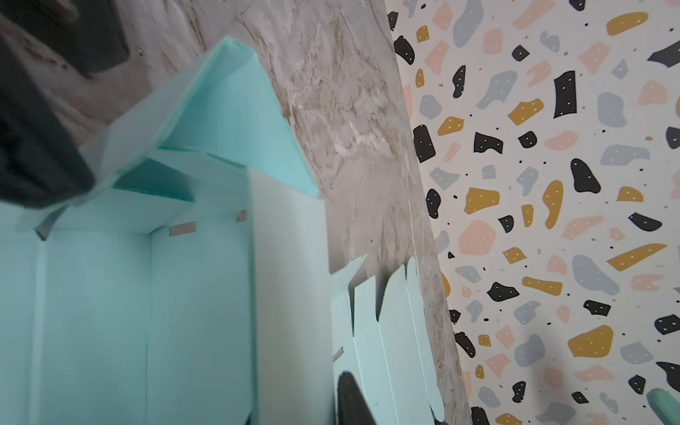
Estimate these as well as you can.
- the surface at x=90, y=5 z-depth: 0.074 metres
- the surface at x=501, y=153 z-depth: 0.494 metres
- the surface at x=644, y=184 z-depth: 0.430 metres
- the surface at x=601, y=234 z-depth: 0.460 metres
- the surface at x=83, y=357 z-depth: 0.108 metres
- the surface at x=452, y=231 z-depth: 0.550 metres
